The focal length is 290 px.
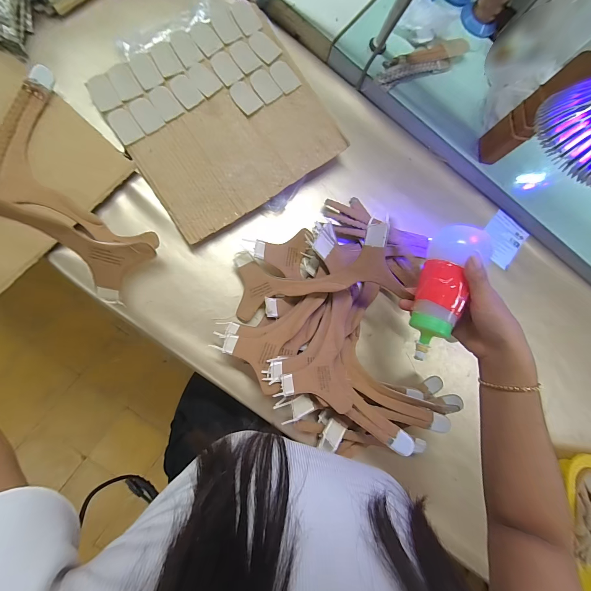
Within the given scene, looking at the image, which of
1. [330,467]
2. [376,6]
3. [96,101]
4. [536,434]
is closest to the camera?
[330,467]

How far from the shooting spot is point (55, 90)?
1.347 ft

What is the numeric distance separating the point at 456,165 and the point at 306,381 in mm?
446

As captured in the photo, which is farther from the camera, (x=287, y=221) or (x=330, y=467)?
(x=287, y=221)

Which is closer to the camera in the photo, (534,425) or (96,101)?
(534,425)

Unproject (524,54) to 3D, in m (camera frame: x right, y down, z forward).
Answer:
(0.391, -0.411, 0.486)

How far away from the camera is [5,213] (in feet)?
0.815

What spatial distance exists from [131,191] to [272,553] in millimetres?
453

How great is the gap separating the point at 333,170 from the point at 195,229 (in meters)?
0.241

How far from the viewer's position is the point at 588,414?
502mm

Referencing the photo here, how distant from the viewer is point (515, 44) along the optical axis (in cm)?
50.4

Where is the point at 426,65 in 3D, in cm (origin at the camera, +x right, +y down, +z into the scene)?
(22.0, -38.8, 48.1)

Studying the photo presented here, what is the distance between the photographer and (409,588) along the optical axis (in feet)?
0.603

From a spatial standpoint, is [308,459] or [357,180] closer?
[308,459]

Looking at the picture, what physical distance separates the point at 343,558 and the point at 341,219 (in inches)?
15.10

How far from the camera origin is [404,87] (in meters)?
0.478

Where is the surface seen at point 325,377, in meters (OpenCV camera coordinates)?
(0.039, 0.109, 0.380)

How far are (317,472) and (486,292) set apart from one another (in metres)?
0.251

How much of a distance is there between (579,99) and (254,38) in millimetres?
427

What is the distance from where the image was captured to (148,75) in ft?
1.353

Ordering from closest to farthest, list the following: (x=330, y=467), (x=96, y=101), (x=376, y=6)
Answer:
1. (x=330, y=467)
2. (x=96, y=101)
3. (x=376, y=6)

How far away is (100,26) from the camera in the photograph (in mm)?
439

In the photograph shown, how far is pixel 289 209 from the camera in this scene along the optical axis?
457 millimetres
